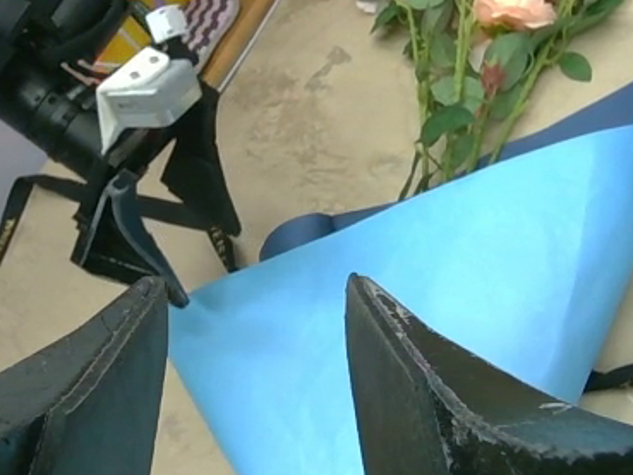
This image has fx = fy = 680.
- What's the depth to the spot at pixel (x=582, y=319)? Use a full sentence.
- The spot at pixel (x=582, y=319) lies at roughly 38.9 centimetres from the camera.
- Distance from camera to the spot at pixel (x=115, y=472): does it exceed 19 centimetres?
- nope
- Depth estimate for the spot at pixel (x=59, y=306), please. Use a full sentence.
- The spot at pixel (x=59, y=306) sits 68.5 centimetres from the camera.
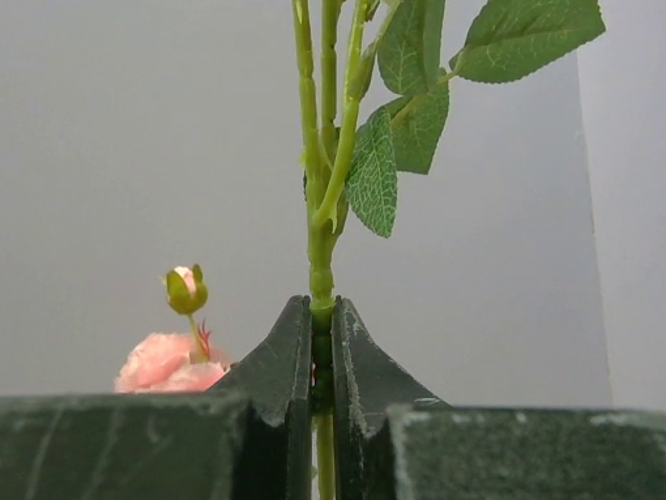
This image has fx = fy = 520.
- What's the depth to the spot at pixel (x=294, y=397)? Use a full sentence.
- The spot at pixel (x=294, y=397) lies at roughly 7.8 centimetres from the camera.
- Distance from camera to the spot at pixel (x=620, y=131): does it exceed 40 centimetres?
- yep
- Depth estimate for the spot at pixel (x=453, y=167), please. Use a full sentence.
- The spot at pixel (x=453, y=167) sits 52.6 centimetres from the camera.
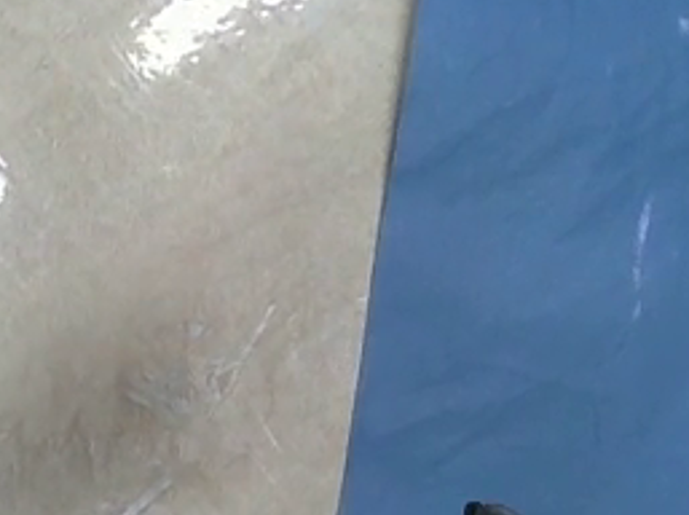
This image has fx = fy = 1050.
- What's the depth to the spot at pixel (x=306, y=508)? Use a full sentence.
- The spot at pixel (x=306, y=508) lies at roughly 26.0 centimetres from the camera.
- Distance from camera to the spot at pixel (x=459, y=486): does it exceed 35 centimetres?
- nope
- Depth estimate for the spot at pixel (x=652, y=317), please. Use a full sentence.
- The spot at pixel (x=652, y=317) sits 27.5 centimetres from the camera.
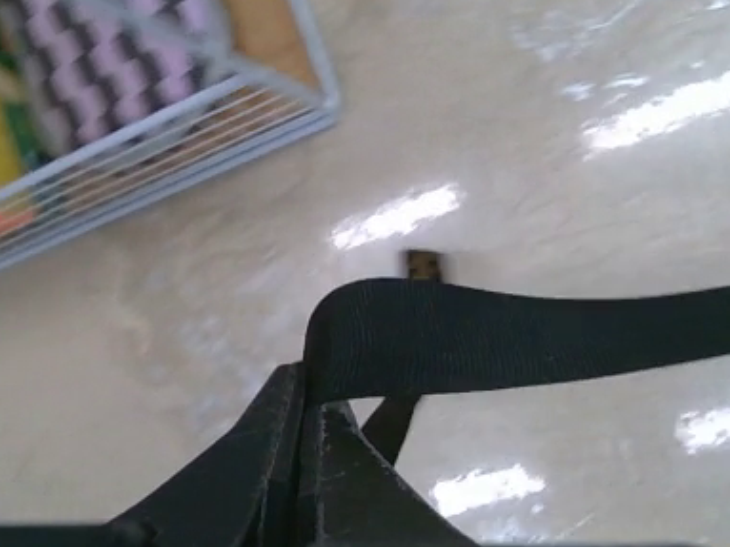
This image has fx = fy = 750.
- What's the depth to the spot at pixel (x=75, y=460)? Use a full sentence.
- The spot at pixel (x=75, y=460) lies at roughly 33.1 centimetres from the camera.
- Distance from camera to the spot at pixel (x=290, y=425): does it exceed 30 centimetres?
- nope
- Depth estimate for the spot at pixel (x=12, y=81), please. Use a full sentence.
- The spot at pixel (x=12, y=81) sits 29.3 centimetres from the camera.
